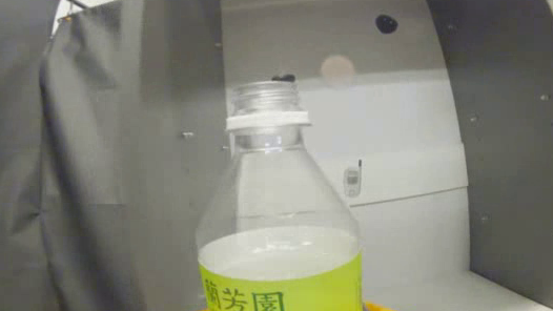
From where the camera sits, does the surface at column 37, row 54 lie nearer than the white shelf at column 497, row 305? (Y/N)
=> N
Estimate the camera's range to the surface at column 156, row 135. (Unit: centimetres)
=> Close to 21.7cm.
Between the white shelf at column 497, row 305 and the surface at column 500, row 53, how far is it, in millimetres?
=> Roughly 363mm.
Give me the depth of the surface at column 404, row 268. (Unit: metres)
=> Somewhere near 0.471m.
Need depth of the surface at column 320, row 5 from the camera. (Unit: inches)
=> Depth: 19.8in.
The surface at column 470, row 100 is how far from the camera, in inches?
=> That's 17.0in.
